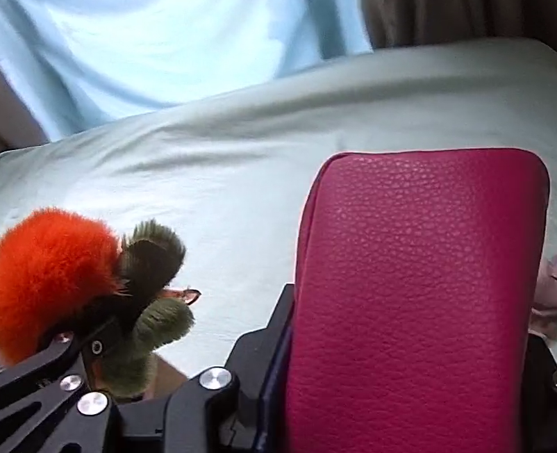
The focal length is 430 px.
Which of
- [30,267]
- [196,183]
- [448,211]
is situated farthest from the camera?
[196,183]

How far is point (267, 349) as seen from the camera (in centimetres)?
9.5

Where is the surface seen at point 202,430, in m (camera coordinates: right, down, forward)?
(-0.015, 0.036, 0.070)

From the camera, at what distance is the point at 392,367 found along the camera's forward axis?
8.1cm

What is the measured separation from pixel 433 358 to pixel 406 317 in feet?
0.035

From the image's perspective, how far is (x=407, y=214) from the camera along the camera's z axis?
96 mm

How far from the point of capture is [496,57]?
611mm

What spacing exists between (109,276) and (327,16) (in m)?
0.969

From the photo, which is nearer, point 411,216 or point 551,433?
point 551,433

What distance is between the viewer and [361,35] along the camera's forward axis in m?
0.968

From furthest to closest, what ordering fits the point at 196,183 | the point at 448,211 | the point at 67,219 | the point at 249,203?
the point at 196,183 > the point at 249,203 > the point at 67,219 > the point at 448,211

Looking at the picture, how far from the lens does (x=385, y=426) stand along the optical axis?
7.6 centimetres

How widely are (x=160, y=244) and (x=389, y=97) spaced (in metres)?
0.582

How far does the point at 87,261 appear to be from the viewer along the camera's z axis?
153mm

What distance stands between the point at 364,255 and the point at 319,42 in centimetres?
103.2

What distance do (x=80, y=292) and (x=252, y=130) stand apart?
2.050 feet

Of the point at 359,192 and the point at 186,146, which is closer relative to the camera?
the point at 359,192

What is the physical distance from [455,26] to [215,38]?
60.8cm

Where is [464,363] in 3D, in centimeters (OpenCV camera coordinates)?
(3.5, 2.8, 7.5)

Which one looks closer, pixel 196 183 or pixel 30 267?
pixel 30 267

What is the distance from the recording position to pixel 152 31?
1.033 metres

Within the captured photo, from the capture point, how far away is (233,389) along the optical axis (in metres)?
0.083

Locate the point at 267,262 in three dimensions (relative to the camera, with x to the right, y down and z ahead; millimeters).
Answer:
(-15, 47, 561)
